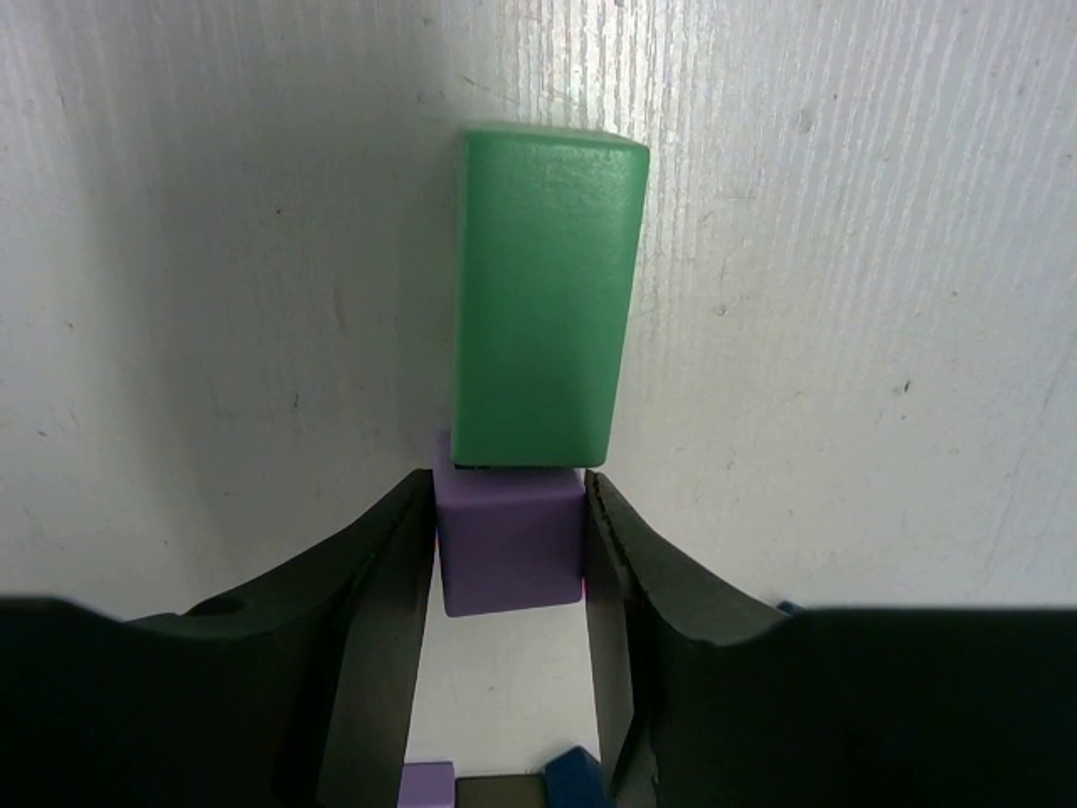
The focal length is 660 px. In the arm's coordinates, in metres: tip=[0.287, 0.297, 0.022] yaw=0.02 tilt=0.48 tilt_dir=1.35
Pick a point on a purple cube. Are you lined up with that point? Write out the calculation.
Purple cube: pixel (510, 522)
Where the gripper would land: (511, 487)
Error right in the image ≈ -0.002 m
Error up in the image ≈ 0.005 m, ignoring height (the point only appears below the landing spot because of the viewpoint)
Image right, in the arm's axes = (cos(yaw), sin(yaw)) = (cos(0.02), sin(0.02)) = (1.000, 0.020)
Image up, in the arm's axes = (-sin(yaw), cos(yaw)) = (-0.020, 1.000)
Move = error right × image right + error up × image up = -0.002 × (1.000, 0.020) + 0.005 × (-0.020, 1.000) = (-0.002, 0.005) m
Goal = tip + move = (0.287, 0.297) + (-0.002, 0.005) = (0.285, 0.302) m
Distance to move = √((-0.002)² + 0.005²) = 0.005 m
Lined up (within 0.02 m)? 0.005 < 0.02, so yes
